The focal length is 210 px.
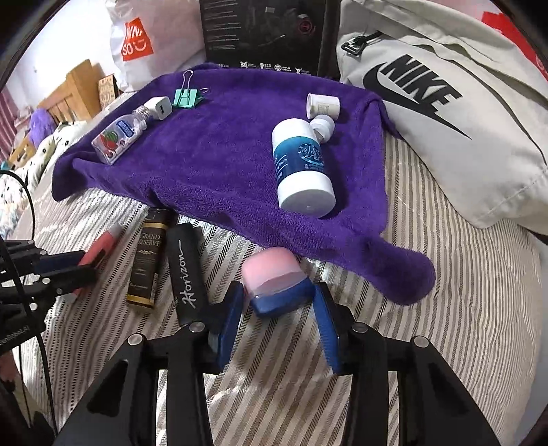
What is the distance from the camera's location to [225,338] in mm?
75

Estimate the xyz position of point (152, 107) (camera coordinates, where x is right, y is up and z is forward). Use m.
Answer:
(-0.156, 0.155, 0.193)

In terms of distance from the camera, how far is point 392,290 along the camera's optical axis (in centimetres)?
11.4

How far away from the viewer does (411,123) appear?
0.541 ft

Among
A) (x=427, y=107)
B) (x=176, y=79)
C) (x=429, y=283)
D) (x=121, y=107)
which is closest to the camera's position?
(x=429, y=283)

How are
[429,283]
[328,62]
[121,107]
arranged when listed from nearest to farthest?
1. [429,283]
2. [121,107]
3. [328,62]

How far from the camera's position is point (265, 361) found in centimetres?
10.7

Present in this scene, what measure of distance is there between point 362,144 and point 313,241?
0.110m

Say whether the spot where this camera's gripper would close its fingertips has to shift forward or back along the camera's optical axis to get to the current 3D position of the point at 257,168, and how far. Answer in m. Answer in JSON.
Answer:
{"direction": "forward", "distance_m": 0.040}

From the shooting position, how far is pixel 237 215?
11.4cm

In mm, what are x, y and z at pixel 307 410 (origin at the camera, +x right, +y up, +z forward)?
(17, -105, 91)

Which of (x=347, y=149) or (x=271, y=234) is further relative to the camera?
(x=347, y=149)

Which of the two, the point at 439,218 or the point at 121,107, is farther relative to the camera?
the point at 121,107

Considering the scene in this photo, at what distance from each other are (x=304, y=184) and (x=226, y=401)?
138mm

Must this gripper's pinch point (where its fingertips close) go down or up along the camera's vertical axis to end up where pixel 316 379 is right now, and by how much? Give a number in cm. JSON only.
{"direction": "down", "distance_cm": 5.0}

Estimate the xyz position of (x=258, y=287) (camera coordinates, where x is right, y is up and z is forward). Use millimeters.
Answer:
(-11, -29, 111)

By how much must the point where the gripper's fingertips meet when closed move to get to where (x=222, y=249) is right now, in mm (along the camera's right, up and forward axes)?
(-40, 25, 11)

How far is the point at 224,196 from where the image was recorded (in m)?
0.114

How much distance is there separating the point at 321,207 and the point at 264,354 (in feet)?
0.316

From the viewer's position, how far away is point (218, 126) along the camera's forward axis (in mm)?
199

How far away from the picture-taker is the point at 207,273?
5.21 inches

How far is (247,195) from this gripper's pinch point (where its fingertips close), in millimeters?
74

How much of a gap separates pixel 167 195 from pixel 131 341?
0.093 m

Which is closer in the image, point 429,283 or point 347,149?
point 429,283

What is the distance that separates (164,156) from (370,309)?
22.2 centimetres

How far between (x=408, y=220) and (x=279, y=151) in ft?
0.394

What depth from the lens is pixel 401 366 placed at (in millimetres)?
62
